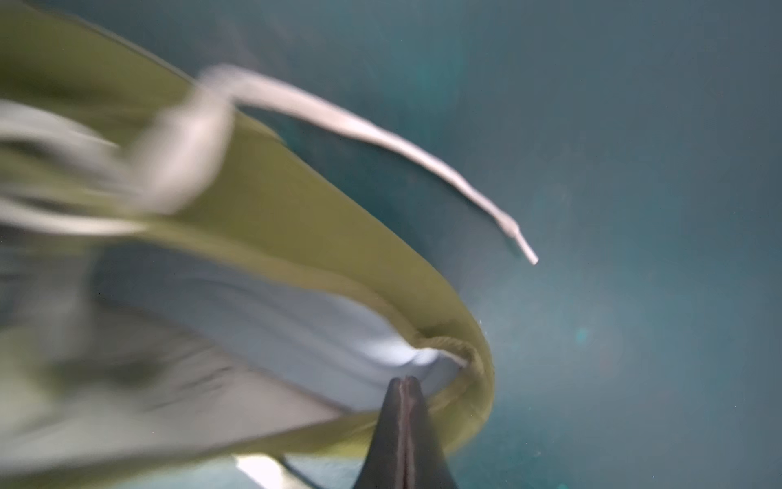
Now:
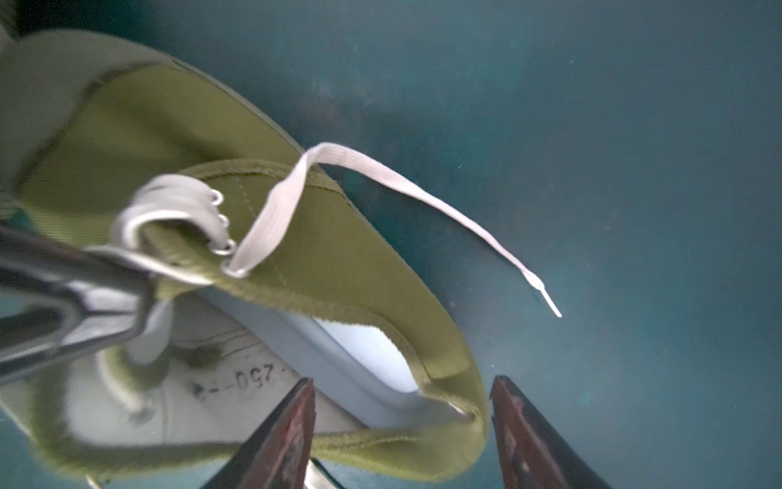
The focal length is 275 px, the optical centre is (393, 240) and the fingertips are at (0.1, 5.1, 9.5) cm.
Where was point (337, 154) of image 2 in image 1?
[265, 94]
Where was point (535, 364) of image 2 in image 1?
[521, 311]
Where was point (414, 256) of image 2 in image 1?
[378, 208]
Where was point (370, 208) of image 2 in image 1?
[318, 159]
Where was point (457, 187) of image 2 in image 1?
[410, 123]
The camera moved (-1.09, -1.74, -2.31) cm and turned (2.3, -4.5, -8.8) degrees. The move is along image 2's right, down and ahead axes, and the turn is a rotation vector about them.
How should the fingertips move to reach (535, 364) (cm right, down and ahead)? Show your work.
In image 1: (521, 311)
Lens distortion: small, but non-square pixels can throw off triangulation
Estimated depth ~ 19.3 cm
Right of the camera ~ 10.0 cm
Down from the camera ~ 8.1 cm
From the fingertips = (right, down, depth) - fingertips = (10.0, 8.1, 19.3) - (0.1, 5.1, 9.5) = (9.9, 3.0, 9.8) cm
Would closing now pinch that exact spot? no
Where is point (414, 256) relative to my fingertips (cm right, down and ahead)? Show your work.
In image 1: (378, 208)
Lens distortion: small, but non-square pixels can throw off triangulation
Estimated depth ~ 17.9 cm
Right of the camera = (x - centre x) * depth / focal length = (414 - 393) * 17.9 / 275 = 1.4 cm
Down from the camera = (y - centre y) * depth / focal length = (256 - 240) * 17.9 / 275 = 1.0 cm
From the fingertips = (right, down, depth) - fingertips = (1.4, 1.0, 17.9) - (0.1, 5.1, 9.5) = (1.3, -4.1, 8.4) cm
Would closing now pinch that exact spot? no
